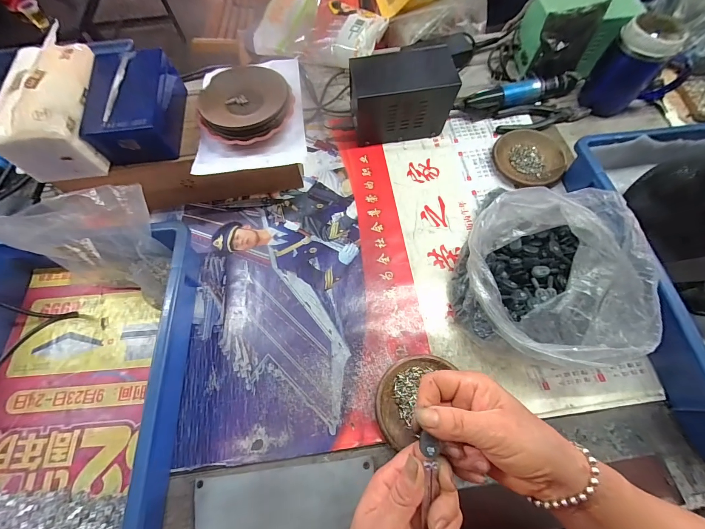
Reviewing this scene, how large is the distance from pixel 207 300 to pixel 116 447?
19.6cm

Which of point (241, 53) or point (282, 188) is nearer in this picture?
point (282, 188)

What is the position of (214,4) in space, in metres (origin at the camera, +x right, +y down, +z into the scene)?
(-0.500, -0.946, 1.114)

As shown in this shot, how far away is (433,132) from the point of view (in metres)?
0.539

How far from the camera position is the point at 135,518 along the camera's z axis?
282 millimetres

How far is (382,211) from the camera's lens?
1.624 feet

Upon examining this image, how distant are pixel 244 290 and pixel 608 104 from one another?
26.24 inches

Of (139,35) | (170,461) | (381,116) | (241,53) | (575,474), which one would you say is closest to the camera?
(575,474)

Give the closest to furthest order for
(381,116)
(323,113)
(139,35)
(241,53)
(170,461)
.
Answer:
(170,461), (381,116), (323,113), (241,53), (139,35)

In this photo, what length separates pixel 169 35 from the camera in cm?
156.0

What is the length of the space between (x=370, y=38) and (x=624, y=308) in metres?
0.588

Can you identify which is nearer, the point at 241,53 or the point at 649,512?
the point at 649,512

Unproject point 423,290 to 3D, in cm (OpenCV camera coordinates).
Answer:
(10.2, 3.7, 44.2)

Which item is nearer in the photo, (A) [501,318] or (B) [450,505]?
(B) [450,505]

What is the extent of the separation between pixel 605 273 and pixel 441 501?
0.306 meters

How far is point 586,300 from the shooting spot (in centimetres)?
35.6

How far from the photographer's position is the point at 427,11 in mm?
608

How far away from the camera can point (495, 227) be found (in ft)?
1.291

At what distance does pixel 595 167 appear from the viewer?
1.377 feet

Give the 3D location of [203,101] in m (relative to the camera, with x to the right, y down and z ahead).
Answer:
(-0.199, -0.218, 0.409)

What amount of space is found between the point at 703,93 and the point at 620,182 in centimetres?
26.2

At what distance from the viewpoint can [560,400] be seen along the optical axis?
14.62 inches

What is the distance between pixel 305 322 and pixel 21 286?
1.382 feet
